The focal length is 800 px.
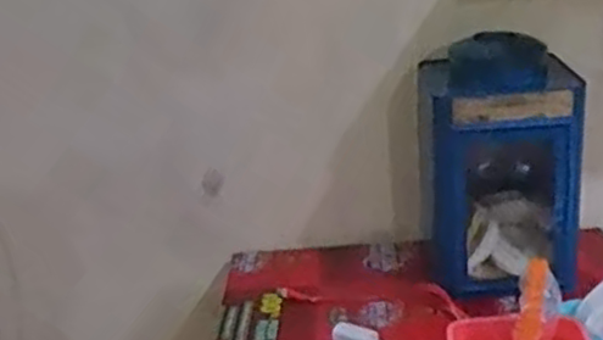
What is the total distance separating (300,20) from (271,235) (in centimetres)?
44.9

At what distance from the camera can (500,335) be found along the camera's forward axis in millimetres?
961

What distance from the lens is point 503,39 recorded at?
132.2 centimetres

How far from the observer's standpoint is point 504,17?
1459mm

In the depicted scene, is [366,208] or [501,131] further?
[366,208]

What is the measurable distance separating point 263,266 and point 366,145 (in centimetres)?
31.4

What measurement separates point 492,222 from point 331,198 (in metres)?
0.36

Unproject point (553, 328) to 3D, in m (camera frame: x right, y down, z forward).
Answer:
(0.292, 0.184, 0.911)

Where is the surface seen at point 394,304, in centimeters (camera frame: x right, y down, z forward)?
(15.7, 22.7, 133.9)

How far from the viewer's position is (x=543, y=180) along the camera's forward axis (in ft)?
4.65

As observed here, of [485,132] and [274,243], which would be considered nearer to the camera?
[485,132]

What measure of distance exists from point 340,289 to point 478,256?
0.812 ft

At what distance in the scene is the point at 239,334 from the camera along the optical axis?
1.33 m

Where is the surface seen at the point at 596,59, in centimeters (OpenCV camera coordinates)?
(56.2, -21.1, 151.7)

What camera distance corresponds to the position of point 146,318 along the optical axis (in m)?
1.73

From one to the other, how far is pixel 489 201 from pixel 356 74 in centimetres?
35.3

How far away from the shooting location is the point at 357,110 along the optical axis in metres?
1.56

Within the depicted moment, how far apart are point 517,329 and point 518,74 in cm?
54.2

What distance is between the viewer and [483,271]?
1.35 metres

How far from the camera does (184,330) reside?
174.3 cm
